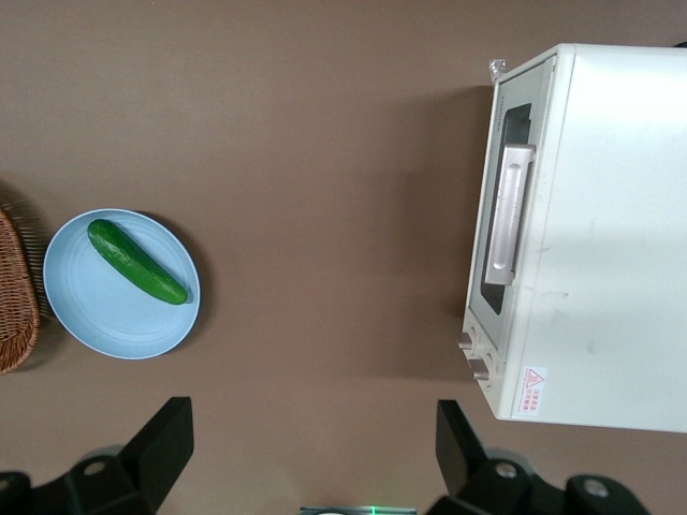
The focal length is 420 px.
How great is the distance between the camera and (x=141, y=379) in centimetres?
65.0

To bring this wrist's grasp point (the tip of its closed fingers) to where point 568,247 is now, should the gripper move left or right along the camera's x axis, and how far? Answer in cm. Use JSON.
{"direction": "right", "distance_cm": 20.9}

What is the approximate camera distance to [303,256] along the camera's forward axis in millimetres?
595

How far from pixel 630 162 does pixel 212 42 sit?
0.49 metres

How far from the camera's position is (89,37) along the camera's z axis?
0.52 meters

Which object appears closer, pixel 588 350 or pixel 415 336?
pixel 588 350

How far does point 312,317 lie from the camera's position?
61.9 cm

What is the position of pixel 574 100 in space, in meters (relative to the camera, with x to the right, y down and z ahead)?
(0.189, -0.132, 0.342)

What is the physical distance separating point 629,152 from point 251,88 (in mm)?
432

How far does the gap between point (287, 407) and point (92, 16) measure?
1.989 ft

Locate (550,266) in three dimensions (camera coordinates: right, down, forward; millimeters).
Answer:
(185, 8, 378)

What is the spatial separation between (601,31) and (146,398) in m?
0.83

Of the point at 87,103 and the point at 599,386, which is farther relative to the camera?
the point at 87,103

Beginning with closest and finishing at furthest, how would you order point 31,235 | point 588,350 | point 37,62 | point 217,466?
point 588,350 → point 37,62 → point 31,235 → point 217,466

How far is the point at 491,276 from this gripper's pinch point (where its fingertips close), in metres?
0.29

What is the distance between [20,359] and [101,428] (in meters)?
0.17

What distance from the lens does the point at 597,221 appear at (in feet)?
1.20

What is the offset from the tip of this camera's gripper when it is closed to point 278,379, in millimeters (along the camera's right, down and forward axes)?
(-99, 137, 492)

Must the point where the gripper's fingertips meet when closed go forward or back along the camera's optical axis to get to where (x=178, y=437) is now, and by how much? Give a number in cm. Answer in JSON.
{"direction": "back", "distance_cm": 2.8}

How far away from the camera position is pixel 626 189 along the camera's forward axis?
1.175 feet

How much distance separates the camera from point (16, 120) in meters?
0.55

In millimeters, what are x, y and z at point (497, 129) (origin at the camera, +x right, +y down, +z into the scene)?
(181, -156, 499)

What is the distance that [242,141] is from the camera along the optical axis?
1.820ft

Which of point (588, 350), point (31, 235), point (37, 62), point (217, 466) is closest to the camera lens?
point (588, 350)

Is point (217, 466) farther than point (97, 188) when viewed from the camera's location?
Yes

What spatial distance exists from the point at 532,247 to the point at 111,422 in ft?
2.26

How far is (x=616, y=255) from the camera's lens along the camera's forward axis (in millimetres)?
373
